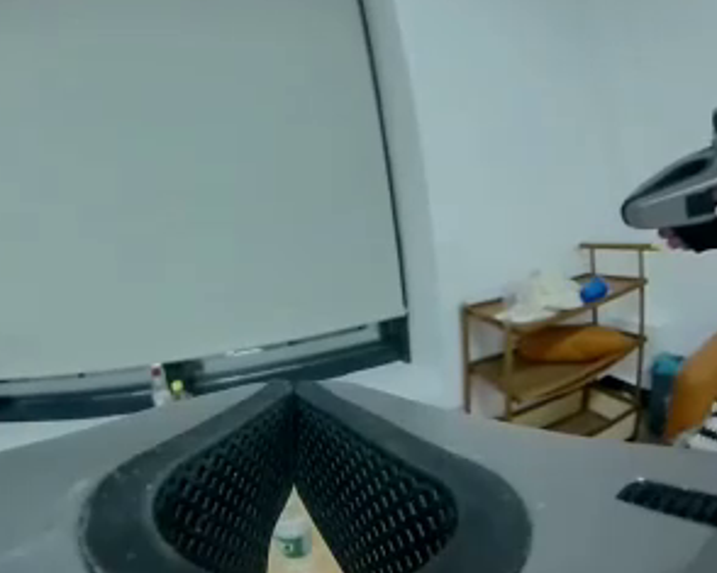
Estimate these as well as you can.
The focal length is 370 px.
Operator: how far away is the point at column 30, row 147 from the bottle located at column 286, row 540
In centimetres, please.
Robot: 132.3 centimetres
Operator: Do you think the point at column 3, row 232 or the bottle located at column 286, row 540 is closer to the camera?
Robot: the bottle located at column 286, row 540
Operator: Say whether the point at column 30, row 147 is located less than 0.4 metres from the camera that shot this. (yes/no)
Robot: no
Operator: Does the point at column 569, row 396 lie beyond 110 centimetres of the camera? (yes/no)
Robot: yes
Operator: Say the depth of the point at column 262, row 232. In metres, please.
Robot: 1.222 metres
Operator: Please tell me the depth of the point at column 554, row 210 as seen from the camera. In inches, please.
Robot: 57.1 inches
